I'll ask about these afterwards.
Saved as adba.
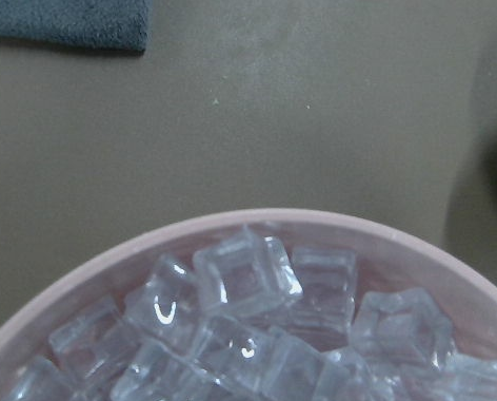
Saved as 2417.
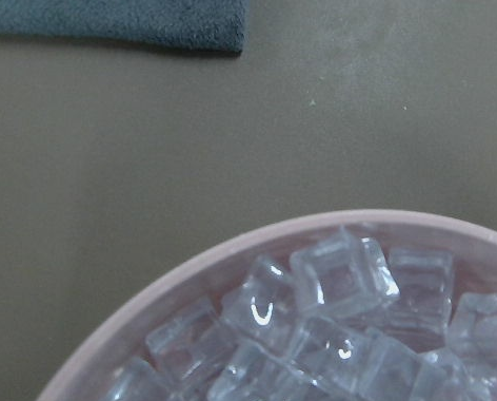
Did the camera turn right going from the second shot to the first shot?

yes

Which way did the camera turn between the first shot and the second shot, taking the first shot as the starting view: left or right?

left

